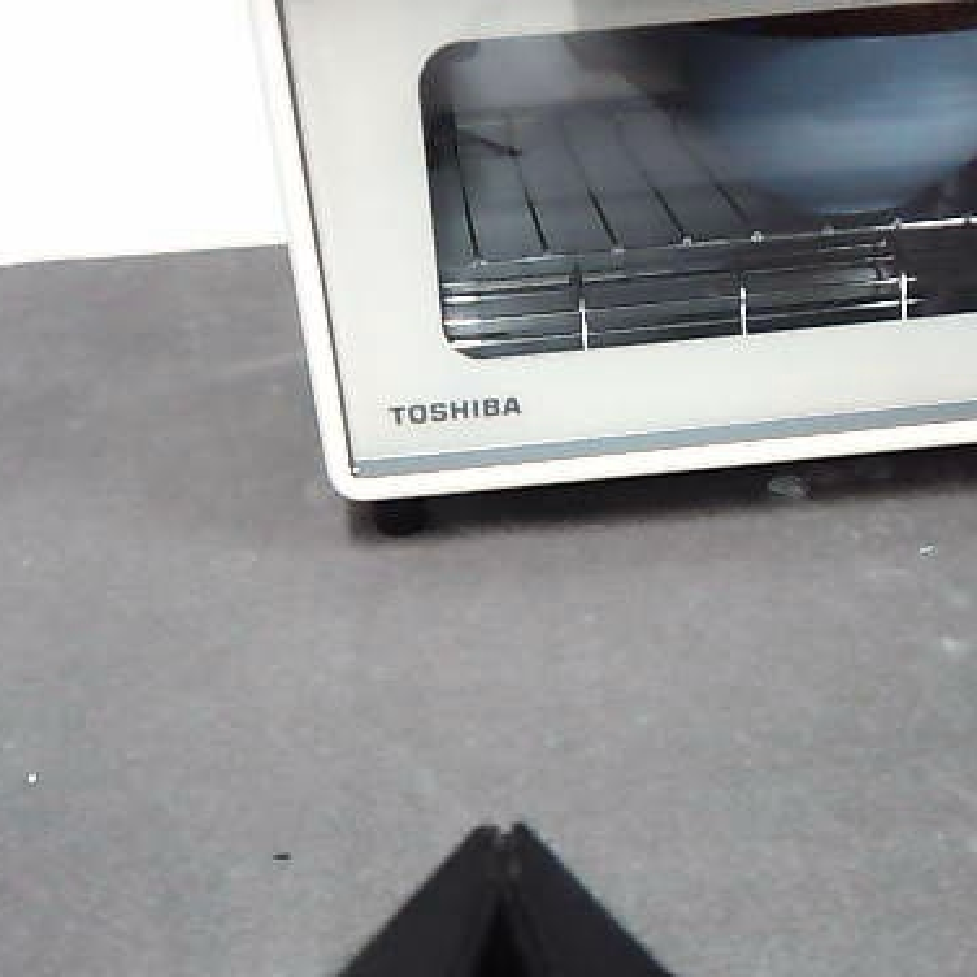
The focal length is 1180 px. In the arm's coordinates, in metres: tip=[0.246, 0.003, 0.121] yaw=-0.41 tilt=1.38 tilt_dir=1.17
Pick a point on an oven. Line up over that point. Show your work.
Oven: pixel (793, 235)
Spot straight below the gripper: below the picture
Gap right in the picture ≈ 0.087 m
Gap up in the picture ≈ 0.270 m
Picture right, in the arm's axes = (cos(yaw), sin(yaw)) = (cos(-0.41), sin(-0.41)) = (0.917, -0.399)
Picture up, in the arm's axes = (-sin(yaw), cos(yaw)) = (0.399, 0.917)
Move = gap right × picture right + gap up × picture up = 0.087 × (0.917, -0.399) + 0.270 × (0.399, 0.917) = (0.188, 0.213) m
Target = tip + move = (0.246, 0.003) + (0.188, 0.213) = (0.434, 0.216) m
Distance to move = √(0.188² + 0.213²) = 0.284 m
Lined up before moving (within 0.02 m)? 0.284 ≥ 0.02, so no
